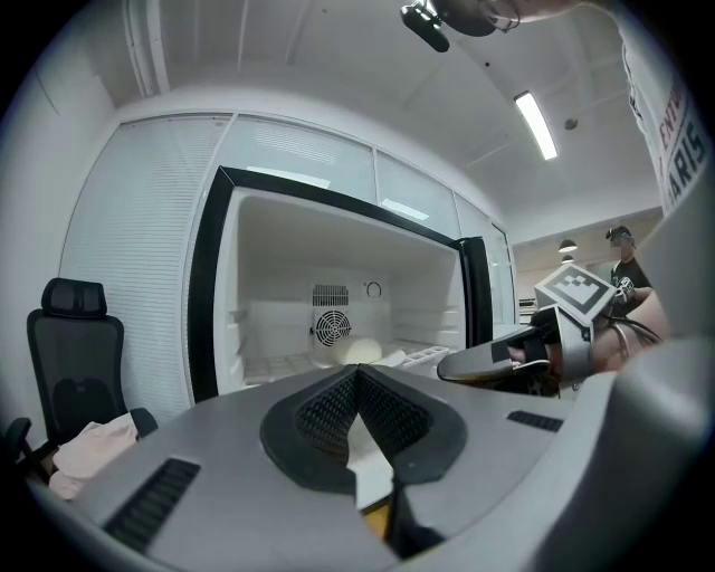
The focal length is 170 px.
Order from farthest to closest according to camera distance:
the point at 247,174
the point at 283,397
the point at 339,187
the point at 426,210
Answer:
the point at 426,210 → the point at 339,187 → the point at 247,174 → the point at 283,397

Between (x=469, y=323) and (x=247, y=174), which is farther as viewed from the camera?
(x=469, y=323)

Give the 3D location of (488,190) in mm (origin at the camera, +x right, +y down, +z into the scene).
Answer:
(2404, -1721, 2384)

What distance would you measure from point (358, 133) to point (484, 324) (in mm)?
1585

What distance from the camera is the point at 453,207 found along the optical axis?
1586 mm

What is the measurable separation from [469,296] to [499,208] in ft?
12.586

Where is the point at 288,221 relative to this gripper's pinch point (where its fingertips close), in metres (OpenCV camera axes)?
(-0.081, -0.121, 0.058)

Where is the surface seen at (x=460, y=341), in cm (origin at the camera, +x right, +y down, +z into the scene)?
(19.6, 10.8, 28.1)

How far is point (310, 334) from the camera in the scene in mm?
333

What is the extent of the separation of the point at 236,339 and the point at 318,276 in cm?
23.2

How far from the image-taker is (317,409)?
0.222 ft

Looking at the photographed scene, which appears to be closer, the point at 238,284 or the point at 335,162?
the point at 238,284

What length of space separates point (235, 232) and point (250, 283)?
0.181 m

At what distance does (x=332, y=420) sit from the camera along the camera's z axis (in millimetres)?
77

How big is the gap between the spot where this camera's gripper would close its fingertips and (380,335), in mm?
326

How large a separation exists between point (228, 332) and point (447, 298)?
34.5 centimetres

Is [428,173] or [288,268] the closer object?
[288,268]

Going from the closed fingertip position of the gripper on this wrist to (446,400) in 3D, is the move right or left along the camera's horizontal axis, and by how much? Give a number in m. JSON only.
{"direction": "right", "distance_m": 0.031}

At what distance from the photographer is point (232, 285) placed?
0.127 metres

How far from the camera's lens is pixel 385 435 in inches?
2.96

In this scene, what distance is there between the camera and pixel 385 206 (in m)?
1.110

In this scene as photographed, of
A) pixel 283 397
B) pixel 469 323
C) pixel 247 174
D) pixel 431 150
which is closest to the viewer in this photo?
pixel 283 397

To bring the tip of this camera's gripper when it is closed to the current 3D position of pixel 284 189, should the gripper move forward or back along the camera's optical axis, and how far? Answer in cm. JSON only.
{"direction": "forward", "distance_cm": 2.9}

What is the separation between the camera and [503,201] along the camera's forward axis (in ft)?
8.852

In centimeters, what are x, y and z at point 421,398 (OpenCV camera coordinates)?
(2.9, 5.1, 6.5)

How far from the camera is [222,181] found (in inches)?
4.31

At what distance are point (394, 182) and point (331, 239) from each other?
1.273m
